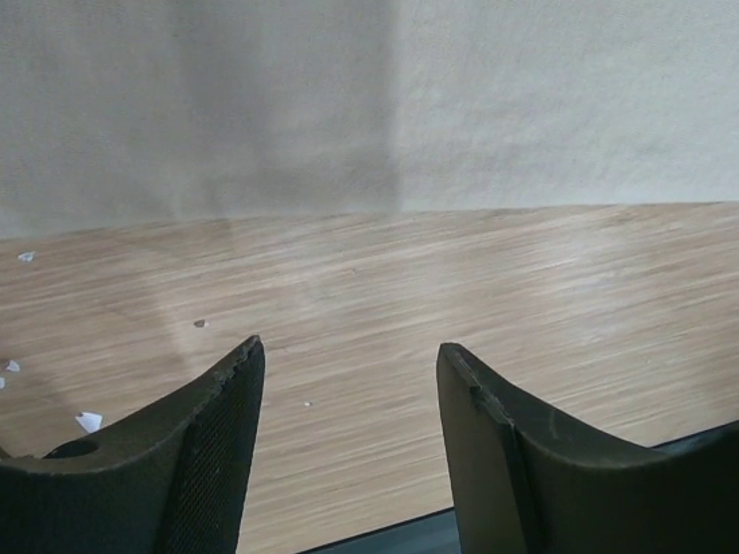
Range to point (67, 148)? Give it in centimeters. Answer: approx. 13.4 centimeters
Let me know the depth of point (257, 143). Give it in centimeters. Answer: approx. 14.7 centimeters
How far apart are point (310, 529) and point (67, 148) in real space, point to point? Give it in centimeters. Answer: approx. 30.3 centimeters
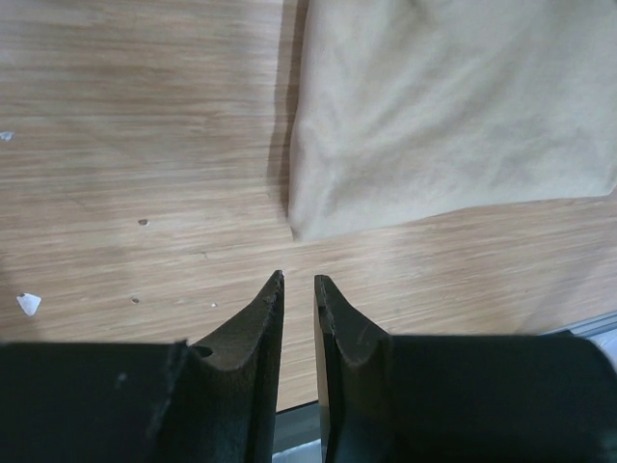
Range to point (484, 64)? Give it in centimeters. Answer: approx. 17.5 centimeters
Let me know the depth of point (345, 36). Give it in centimeters. Answer: approx. 14.5 centimeters
How far apart are point (459, 211) and point (345, 36) in real space, point to point? Give it in centimeters. Answer: approx. 15.0 centimeters
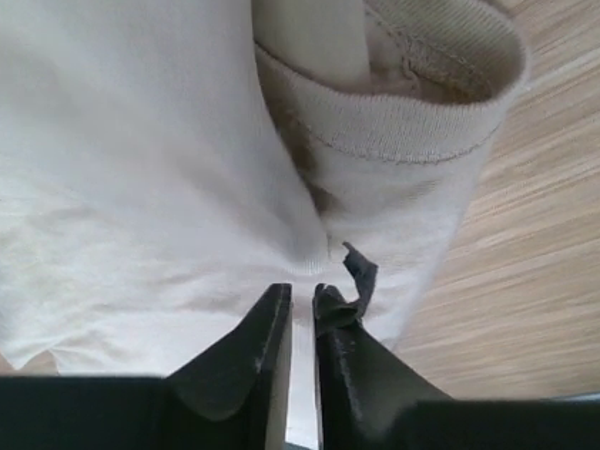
Range to point (27, 126)? Give it in centimeters. Answer: approx. 14.8 centimeters
Let me know the depth of point (332, 231). Give it in centimeters. Answer: approx. 15.3 centimeters
How far apart are point (26, 34) and point (110, 154) in real space, point to point? Give it in centimeters. Answer: approx. 3.6 centimeters
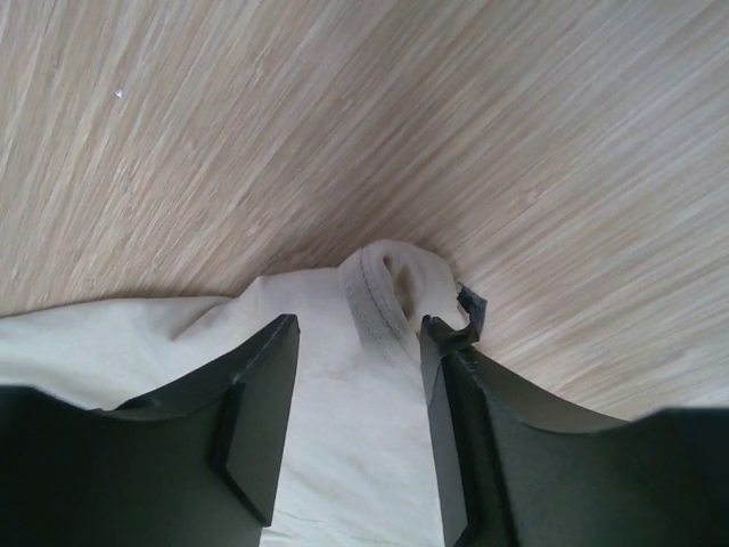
Range to point (710, 105)? Give it in centimeters. Answer: approx. 13.6 centimeters
Let me know the depth of point (440, 215). Give it in centimeters. Answer: approx. 17.9 centimeters
How far apart are point (171, 129) and point (124, 32) in real space, point to point? Give it in centimeters. Answer: approx. 4.0 centimeters
